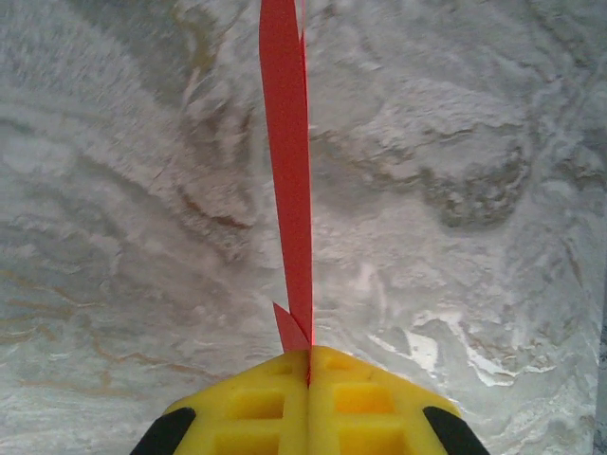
I'd like to know the distance between the spot at pixel 349,386 and the spot at pixel 182,241.
a. 12 cm
b. 19 cm
c. 29 cm
a
depth from camera for the spot at pixel 479,321
a. 46 cm
b. 80 cm
c. 27 cm
c
Compute the depth of the spot at pixel 349,386 in camera coordinates.
a. 4 cm
b. 7 cm
b
Give an estimate of the distance between the spot at pixel 390,195 and the spot at pixel 163,60.
a. 14 cm
b. 62 cm
c. 30 cm
a
Does the gap between the lens and the spot at pixel 390,195 exceed 10 cm?
a. No
b. Yes
b
Tell me how far it is between the spot at pixel 103,233 and the spot at pixel 154,132.
a. 20 cm
b. 8 cm
c. 13 cm
d. 5 cm
d
Say the depth of the spot at pixel 103,233.
a. 11 cm
b. 23 cm
c. 16 cm
d. 34 cm
c
what is distance of the spot at pixel 154,132 to the camera
a. 35 cm
b. 74 cm
c. 17 cm
c
